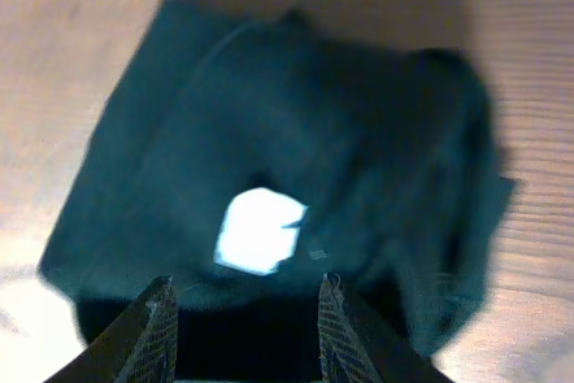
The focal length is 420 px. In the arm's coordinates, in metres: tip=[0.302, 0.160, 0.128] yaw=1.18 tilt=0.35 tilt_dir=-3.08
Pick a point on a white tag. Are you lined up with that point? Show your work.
White tag: at (259, 227)
Where the gripper would land: (278, 208)
Error right in the image ≈ -0.009 m
Error up in the image ≈ -0.009 m
Image right, in the arm's axes = (cos(yaw), sin(yaw)) = (cos(1.18), sin(1.18)) = (0.381, 0.925)
Image up, in the arm's axes = (-sin(yaw), cos(yaw)) = (-0.925, 0.381)
Move = error right * image right + error up * image up = -0.009 * (0.381, 0.925) + (-0.009) * (-0.925, 0.381) = (0.005, -0.012) m
Goal = tip + move = (0.302, 0.160) + (0.005, -0.012) = (0.307, 0.148) m
Distance to move = sqrt(0.005^2 + (-0.012)^2) = 0.013 m
Lined up (within 0.02 m)? 0.013 < 0.02, so yes
